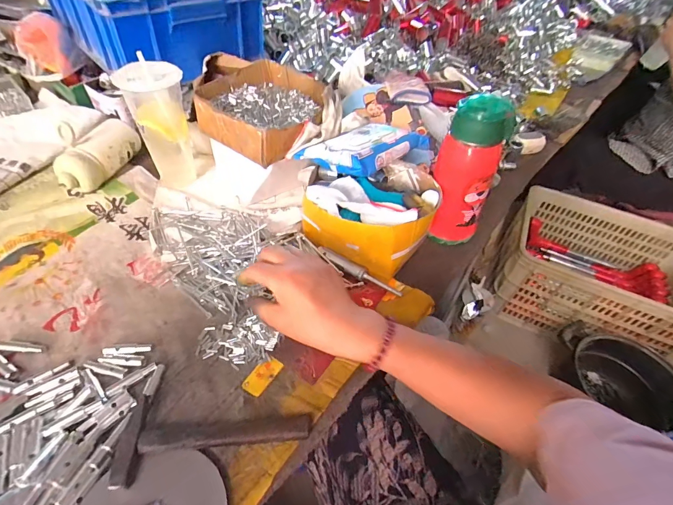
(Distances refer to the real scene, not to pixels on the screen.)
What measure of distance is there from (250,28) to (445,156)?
1.650ft

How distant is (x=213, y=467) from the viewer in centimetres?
32.6

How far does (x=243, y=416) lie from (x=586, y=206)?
1.204 meters

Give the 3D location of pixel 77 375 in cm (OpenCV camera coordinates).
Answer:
(-28.1, 13.3, 38.6)

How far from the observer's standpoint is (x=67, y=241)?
521 millimetres

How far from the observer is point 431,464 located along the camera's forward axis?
1.580 ft

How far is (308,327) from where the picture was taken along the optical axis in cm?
35.5

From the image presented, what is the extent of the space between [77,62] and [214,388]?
72.1 centimetres

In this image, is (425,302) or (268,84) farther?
(268,84)

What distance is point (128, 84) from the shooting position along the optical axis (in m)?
0.495

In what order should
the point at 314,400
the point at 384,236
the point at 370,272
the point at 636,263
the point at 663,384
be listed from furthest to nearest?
1. the point at 636,263
2. the point at 663,384
3. the point at 370,272
4. the point at 384,236
5. the point at 314,400

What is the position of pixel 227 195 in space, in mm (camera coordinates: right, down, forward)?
(-190, -98, 619)

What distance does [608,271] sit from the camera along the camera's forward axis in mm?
1213

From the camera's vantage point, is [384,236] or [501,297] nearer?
[384,236]

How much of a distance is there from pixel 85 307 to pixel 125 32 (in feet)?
1.449

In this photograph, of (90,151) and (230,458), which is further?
(90,151)

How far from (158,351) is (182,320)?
0.046 metres

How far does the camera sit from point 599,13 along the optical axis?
4.706 ft

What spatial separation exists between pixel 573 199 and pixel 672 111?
0.375 meters

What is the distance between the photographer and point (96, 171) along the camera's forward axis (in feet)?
1.894

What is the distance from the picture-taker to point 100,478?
0.320 metres

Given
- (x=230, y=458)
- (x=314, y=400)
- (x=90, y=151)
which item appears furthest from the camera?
(x=90, y=151)

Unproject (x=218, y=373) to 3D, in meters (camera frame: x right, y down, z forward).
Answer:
(-0.132, 0.135, 0.396)
